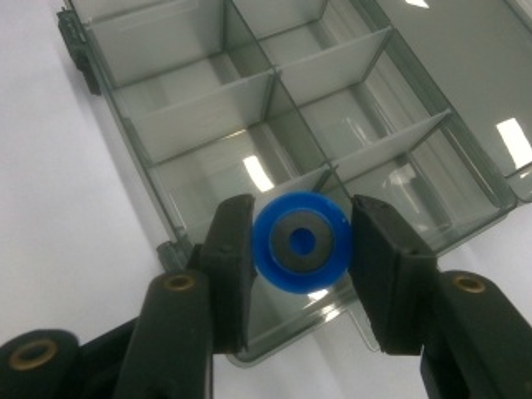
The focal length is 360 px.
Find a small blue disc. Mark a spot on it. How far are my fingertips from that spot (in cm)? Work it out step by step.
Where the fingertips would meet: pixel (297, 220), depth ≈ 11.2 cm
Small blue disc: pixel (301, 240), depth ≈ 8.7 cm
Forward = object depth − fingertip depth = 8.7 − 11.2 = -2.5 cm
Right of the fingertips ≈ -0.1 cm
Down from the fingertips ≈ 0.3 cm
Distance = √(forward² + right² + down²) = √((-2.5)² + (-0.1)² + 0.3²) = 2.5 cm
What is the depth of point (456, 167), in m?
0.196
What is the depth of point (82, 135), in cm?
17.6
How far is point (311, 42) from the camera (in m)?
0.209
